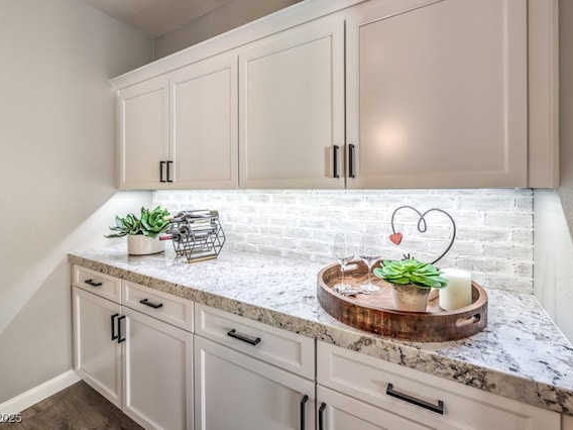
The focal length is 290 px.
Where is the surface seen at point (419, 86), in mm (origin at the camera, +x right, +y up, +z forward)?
(511, 495, 1121)

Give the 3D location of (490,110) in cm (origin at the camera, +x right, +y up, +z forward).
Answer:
(71, 36, 101)

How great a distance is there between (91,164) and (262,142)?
4.75ft

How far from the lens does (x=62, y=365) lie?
78.8 inches

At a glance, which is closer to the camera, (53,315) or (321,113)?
(321,113)

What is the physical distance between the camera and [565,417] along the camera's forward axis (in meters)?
0.65

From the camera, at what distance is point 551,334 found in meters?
0.87

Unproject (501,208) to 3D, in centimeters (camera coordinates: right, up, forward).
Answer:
(93, 3, 125)

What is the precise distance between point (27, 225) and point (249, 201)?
4.56 ft

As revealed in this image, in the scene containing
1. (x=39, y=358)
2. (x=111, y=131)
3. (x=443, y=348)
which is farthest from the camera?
(x=111, y=131)

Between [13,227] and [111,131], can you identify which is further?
[111,131]

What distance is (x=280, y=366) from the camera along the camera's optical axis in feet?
3.43

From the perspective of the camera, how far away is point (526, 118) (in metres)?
0.95

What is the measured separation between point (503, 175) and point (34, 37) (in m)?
2.68

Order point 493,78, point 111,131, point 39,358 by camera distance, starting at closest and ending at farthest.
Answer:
point 493,78, point 39,358, point 111,131

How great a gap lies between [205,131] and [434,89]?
124cm

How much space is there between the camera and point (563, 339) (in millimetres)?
840

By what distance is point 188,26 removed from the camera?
2357mm

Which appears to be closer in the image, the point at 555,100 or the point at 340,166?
the point at 555,100

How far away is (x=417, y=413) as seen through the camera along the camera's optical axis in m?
0.80

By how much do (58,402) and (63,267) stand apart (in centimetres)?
85

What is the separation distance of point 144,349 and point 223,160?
109 cm

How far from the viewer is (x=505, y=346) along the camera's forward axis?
2.63 ft
